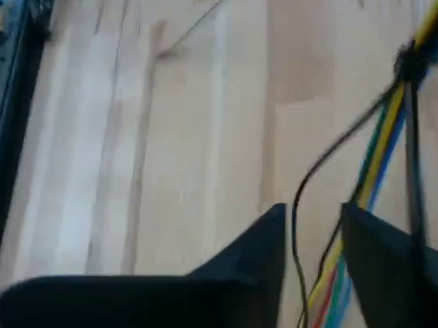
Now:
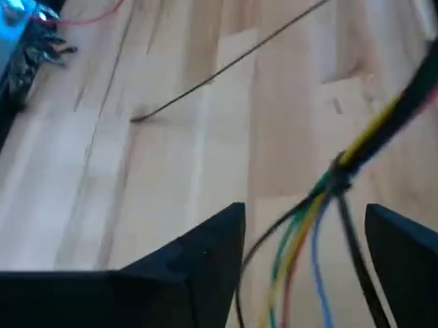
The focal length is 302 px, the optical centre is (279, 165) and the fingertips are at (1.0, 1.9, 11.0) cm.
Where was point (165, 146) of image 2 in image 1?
[187, 82]
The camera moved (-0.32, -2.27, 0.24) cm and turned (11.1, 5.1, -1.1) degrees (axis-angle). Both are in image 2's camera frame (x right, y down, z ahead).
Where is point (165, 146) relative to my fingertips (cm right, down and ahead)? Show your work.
Same point in image 1: (187, 82)
Lens distortion: small
With the camera's turn undone = (187, 82) rotated by (-11.1, -5.1, 1.1) degrees = (161, 139)
Disparity in y = 139 - 146 = -7 px, too small to triangulate
Depth by eye ≈ 24.7 cm
Right of the camera = (x - centre x) * depth / focal length = (165 - 279) * 24.7 / 302 = -9.3 cm
Down from the camera = (y - centre y) * depth / focal length = (146 - 165) * 24.7 / 302 = -1.6 cm
Offset = (right, down, depth) - fingertips = (-9.3, -1.6, 24.7) - (1.0, 1.9, 11.0) = (-10.3, -3.5, 13.7) cm
Between the fingers? no
